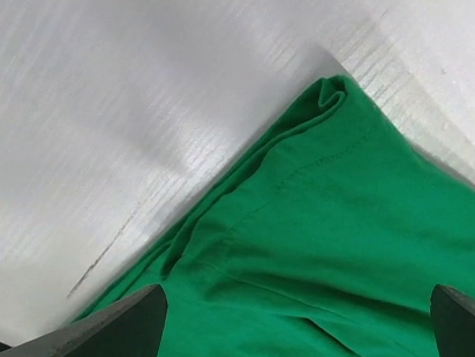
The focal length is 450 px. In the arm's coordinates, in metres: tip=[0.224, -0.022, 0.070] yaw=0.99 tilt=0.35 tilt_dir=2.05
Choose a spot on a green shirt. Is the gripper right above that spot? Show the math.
Green shirt: at (368, 305)
Where the gripper would land: (267, 220)
Offset right in the picture ≈ 0.048 m
Offset up in the picture ≈ -0.050 m
Picture right, in the arm's axes = (cos(yaw), sin(yaw)) = (cos(0.99), sin(0.99)) = (0.549, 0.836)
Picture up, in the arm's axes = (-sin(yaw), cos(yaw)) = (-0.836, 0.549)
Move = offset right * picture right + offset up * picture up = 0.048 * (0.549, 0.836) + (-0.050) * (-0.836, 0.549) = (0.068, 0.013) m
Target = tip + move = (0.224, -0.022) + (0.068, 0.013) = (0.292, -0.009) m
Distance to move = sqrt(0.068^2 + 0.013^2) = 0.069 m
Lined up (within 0.02 m)? 0.069 >= 0.02, so no
